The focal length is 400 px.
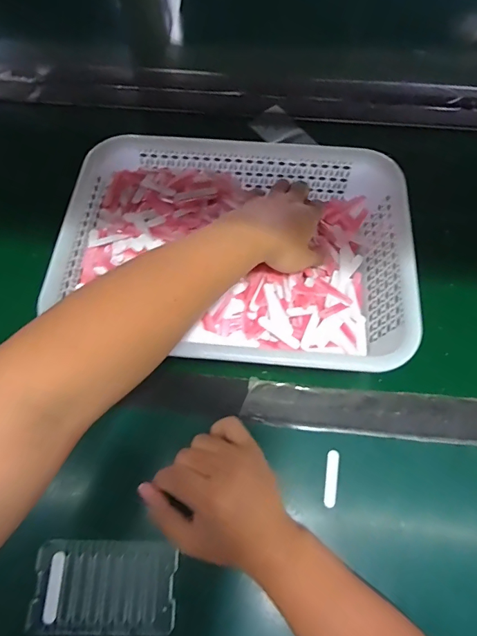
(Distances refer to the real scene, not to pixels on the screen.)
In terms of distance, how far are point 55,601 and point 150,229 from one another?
357 millimetres

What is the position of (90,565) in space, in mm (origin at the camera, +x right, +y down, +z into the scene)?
(-130, 218, 355)

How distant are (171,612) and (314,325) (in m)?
0.30

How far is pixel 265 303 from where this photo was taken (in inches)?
17.06

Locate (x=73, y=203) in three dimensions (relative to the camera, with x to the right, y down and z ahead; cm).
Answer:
(-17.8, -12.3, 43.6)

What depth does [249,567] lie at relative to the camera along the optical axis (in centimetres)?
31.0

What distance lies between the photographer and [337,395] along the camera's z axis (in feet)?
1.39

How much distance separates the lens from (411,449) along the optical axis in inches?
16.04

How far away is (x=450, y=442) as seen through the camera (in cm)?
40.5

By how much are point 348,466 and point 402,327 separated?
14.6 cm

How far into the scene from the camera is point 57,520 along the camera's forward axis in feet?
1.35

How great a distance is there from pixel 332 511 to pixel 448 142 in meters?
0.51

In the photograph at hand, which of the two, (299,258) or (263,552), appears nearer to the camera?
(263,552)

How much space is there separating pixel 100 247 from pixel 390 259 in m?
0.32

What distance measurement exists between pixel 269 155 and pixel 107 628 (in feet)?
1.62

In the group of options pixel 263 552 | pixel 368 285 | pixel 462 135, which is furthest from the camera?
pixel 462 135

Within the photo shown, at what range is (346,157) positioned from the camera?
1.536 feet

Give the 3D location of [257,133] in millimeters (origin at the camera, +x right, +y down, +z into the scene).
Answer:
(28, -270, 591)

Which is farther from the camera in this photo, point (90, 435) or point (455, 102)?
point (455, 102)

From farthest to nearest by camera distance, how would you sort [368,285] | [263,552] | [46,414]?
[368,285] → [263,552] → [46,414]

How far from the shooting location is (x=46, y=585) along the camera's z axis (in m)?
0.35

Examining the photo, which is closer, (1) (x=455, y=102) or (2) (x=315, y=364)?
(2) (x=315, y=364)

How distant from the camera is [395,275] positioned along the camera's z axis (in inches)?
16.38
